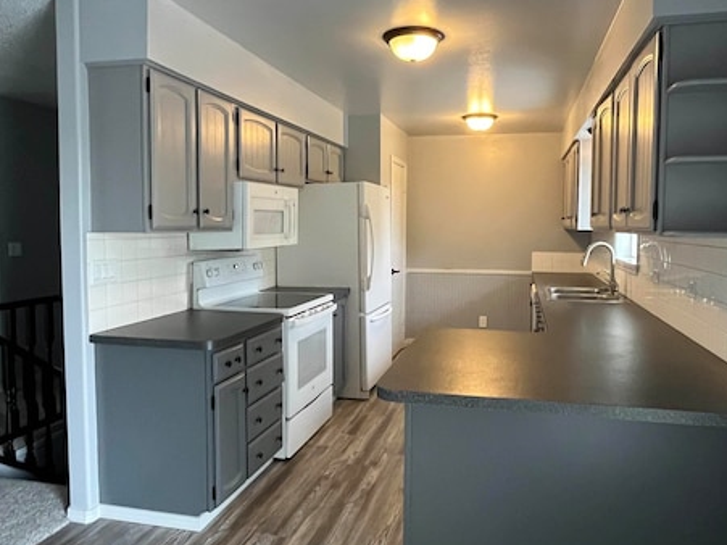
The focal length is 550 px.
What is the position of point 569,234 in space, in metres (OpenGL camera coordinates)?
(2.22, 0.41, -5.74)

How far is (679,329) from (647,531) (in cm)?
102

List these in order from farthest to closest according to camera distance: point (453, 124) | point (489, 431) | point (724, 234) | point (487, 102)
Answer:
point (453, 124)
point (487, 102)
point (489, 431)
point (724, 234)

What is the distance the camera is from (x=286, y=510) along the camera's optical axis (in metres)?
2.77

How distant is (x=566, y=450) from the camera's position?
196cm

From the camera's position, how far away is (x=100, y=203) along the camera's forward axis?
2591 mm

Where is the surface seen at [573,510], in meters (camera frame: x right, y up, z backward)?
(0.76, -0.86, -1.96)

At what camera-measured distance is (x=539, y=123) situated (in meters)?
5.27

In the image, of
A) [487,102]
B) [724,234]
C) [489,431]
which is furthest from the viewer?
[487,102]

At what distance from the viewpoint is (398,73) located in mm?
3594

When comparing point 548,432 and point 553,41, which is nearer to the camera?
point 548,432

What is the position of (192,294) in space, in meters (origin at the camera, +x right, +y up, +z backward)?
(-1.03, -0.13, -3.41)

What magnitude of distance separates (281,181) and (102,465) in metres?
2.02

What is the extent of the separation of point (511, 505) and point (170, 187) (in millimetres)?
2058

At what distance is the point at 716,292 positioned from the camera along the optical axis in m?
2.08

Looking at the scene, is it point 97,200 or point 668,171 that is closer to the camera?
point 668,171

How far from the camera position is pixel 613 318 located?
289 centimetres

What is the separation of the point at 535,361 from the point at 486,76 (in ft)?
7.79

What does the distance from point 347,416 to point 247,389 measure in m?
1.41

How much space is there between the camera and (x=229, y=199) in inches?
126

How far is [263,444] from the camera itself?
3.02 metres

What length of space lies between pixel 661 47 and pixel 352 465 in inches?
103
